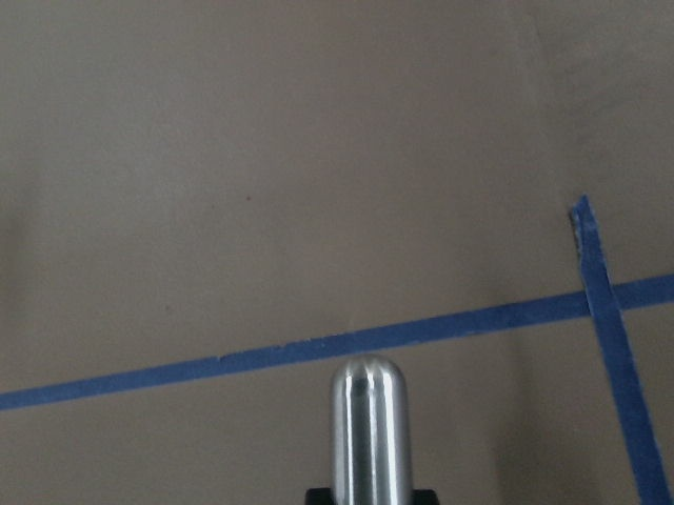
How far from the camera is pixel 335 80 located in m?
0.244

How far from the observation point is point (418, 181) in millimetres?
217

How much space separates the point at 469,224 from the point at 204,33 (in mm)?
192

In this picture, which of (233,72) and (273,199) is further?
(233,72)

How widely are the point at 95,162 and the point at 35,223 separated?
0.056 metres

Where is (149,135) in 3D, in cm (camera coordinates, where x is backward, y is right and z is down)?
(-28.3, -10.9, -6.9)

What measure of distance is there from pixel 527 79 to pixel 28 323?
297 mm

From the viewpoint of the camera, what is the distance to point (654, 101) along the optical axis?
18.9cm

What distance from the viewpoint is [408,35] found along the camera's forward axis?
234 mm

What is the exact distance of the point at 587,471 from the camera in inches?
6.79

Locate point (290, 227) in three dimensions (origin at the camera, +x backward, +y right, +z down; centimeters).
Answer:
(-23.6, -2.3, -1.3)

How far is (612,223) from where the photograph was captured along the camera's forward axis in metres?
0.186

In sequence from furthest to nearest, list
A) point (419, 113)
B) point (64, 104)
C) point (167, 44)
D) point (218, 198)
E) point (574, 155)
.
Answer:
point (64, 104) → point (167, 44) → point (218, 198) → point (419, 113) → point (574, 155)

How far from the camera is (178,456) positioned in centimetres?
23.3

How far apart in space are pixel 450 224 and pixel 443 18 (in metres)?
0.100

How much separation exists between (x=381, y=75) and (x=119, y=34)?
0.184m

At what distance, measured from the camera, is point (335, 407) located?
5.58 inches

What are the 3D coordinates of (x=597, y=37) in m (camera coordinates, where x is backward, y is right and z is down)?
(-0.202, 0.107, -0.090)

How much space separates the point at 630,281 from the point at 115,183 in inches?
10.38

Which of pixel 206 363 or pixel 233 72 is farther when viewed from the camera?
pixel 233 72

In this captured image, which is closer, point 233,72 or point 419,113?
point 419,113

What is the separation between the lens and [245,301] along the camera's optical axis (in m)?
0.237

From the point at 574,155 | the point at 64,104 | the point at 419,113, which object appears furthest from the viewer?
the point at 64,104
